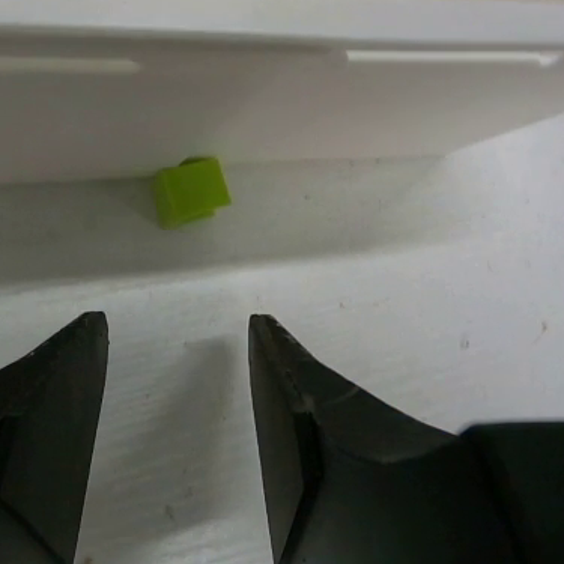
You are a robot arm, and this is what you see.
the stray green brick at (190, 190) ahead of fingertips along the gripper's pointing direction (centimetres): 2.8
